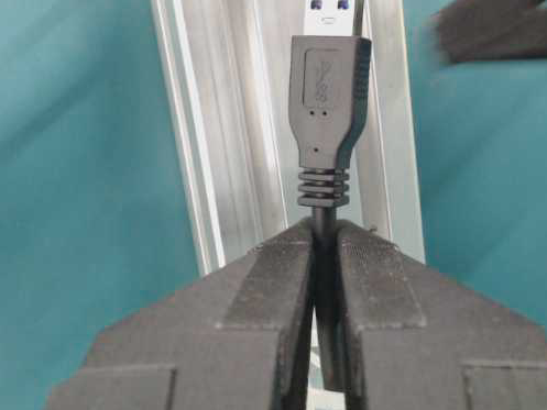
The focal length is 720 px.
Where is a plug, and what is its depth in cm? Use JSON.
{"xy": [329, 69], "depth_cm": 12.7}
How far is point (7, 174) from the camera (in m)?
0.180
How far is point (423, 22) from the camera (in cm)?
22.3
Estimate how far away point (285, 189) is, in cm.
18.2
